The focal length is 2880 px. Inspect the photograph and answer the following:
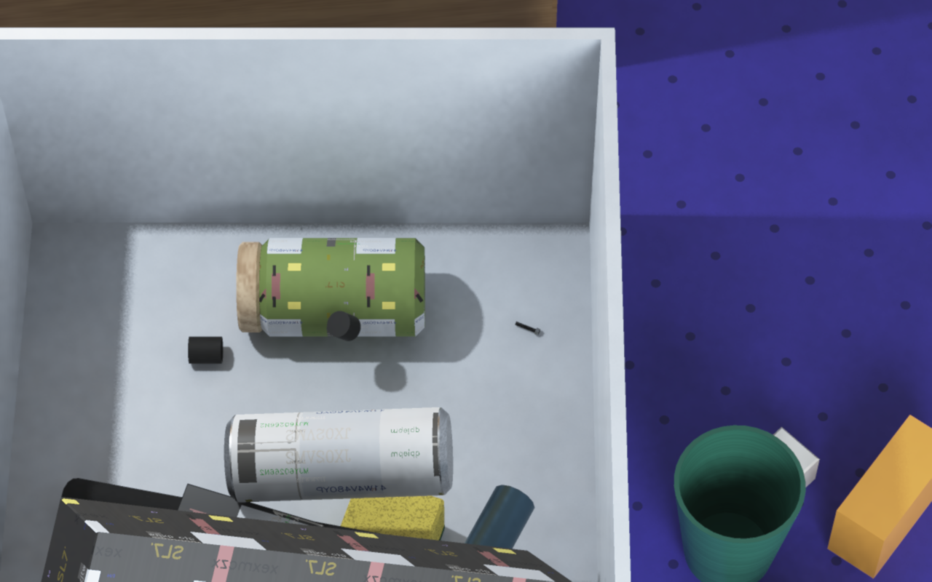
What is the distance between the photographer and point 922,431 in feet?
6.030

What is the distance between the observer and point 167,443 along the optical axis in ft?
6.217

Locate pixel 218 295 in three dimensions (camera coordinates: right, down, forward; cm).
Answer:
(-16.8, 0.3, 195.2)

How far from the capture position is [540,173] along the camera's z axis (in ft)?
6.320

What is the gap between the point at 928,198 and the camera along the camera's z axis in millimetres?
1993

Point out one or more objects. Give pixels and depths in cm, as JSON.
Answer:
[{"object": "jar", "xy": [330, 284], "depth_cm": 188.4}, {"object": "cup", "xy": [736, 502], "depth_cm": 185.6}]

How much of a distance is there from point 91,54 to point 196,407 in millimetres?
253

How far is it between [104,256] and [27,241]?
53 mm

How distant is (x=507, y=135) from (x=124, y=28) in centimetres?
26.3

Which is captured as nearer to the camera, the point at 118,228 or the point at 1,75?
the point at 1,75

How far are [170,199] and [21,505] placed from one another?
0.235 metres

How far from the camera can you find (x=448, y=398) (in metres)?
1.911

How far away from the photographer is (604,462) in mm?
1741

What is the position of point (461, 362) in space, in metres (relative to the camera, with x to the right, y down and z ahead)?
(-0.003, 0.048, 1.925)

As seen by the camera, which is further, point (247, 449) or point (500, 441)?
point (500, 441)

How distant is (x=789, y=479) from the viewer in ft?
5.891

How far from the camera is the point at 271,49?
1.804 m
